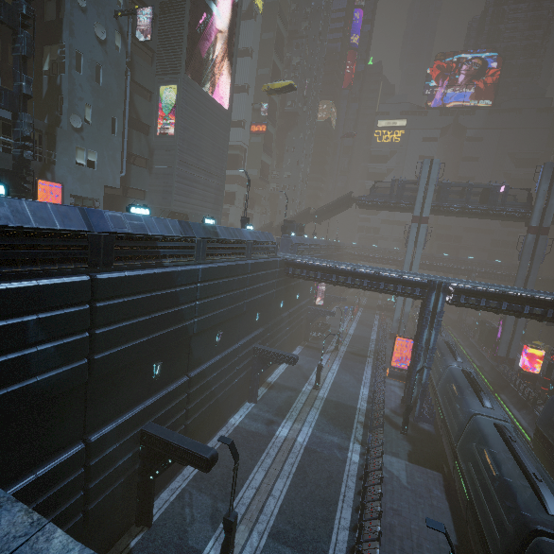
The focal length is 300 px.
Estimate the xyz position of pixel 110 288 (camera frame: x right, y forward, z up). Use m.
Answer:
(-5.82, 10.33, -0.41)

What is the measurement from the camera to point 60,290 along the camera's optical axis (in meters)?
8.70

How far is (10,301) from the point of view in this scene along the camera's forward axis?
7516mm

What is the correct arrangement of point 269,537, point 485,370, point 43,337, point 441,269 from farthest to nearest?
point 441,269 > point 485,370 > point 269,537 > point 43,337

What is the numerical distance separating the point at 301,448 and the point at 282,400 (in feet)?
19.3

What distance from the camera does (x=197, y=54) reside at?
57361 mm

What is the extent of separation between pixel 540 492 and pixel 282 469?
40.2 ft

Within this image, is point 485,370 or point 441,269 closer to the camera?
point 485,370

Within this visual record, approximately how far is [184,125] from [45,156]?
12713 mm

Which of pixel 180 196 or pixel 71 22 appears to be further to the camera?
pixel 180 196

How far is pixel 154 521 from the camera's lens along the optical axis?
551 inches

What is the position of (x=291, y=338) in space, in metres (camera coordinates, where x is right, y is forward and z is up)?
(1.68, 36.35, -7.44)

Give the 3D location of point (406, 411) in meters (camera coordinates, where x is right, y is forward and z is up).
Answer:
(9.83, 23.42, -10.32)

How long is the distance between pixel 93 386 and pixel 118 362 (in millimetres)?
1102

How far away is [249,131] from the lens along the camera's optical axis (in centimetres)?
5805

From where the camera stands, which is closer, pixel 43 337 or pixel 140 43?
pixel 43 337

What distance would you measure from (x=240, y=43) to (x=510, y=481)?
67300mm

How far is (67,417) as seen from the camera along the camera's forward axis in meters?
9.80

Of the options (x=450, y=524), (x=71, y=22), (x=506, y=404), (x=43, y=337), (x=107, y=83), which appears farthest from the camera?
(x=506, y=404)

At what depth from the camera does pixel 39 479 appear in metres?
8.98

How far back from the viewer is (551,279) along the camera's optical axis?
6150cm

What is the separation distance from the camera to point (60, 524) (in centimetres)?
992

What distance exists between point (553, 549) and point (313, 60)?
8353 cm
